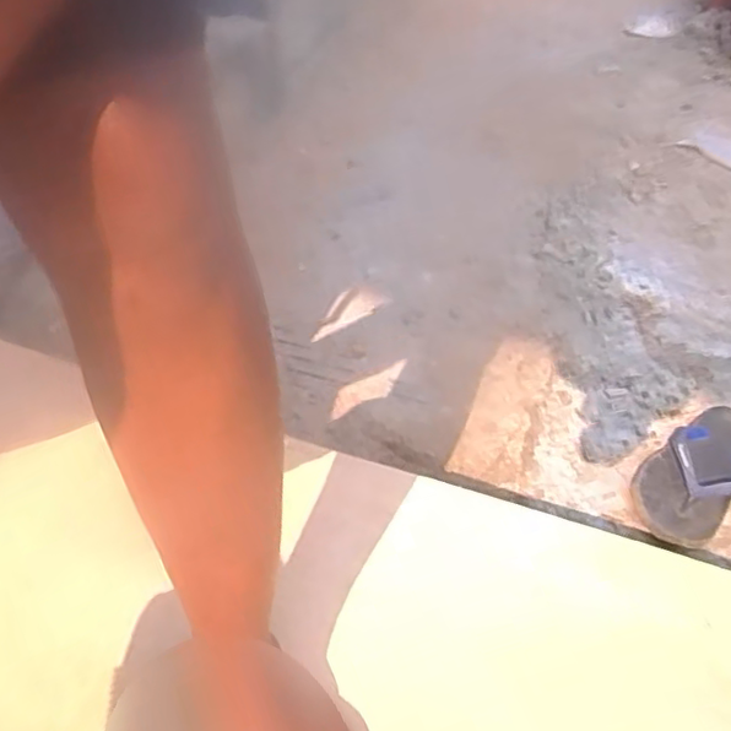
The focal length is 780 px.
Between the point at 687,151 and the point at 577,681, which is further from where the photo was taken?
the point at 687,151

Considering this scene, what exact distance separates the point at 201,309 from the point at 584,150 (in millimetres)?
1628

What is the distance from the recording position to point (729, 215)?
1606 millimetres

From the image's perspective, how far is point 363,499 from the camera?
0.853 metres

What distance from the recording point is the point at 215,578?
0.522 meters

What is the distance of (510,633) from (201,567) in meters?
0.359

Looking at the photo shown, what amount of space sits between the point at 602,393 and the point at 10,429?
775 mm

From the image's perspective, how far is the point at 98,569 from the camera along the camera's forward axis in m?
0.746

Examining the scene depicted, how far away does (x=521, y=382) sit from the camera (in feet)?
3.674

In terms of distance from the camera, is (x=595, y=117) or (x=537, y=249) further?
(x=595, y=117)

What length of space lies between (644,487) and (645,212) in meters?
0.779

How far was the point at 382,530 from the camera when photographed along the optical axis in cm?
82.2

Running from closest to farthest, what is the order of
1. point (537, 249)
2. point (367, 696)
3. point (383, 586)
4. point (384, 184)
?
point (367, 696) → point (383, 586) → point (537, 249) → point (384, 184)

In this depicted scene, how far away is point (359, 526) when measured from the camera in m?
0.824

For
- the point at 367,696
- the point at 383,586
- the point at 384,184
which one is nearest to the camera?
the point at 367,696

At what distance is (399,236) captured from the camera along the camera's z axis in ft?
4.898

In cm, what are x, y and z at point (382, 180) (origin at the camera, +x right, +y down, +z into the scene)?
(3.7, -40.5, 170.7)

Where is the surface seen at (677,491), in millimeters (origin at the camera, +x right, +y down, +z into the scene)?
(384, 154, 938)

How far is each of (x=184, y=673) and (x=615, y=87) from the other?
1937 millimetres

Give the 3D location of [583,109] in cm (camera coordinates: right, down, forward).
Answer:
(58.7, -69.0, 207.5)

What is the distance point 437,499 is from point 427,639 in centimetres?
16.7

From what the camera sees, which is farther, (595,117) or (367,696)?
(595,117)

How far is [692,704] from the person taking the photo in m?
0.685
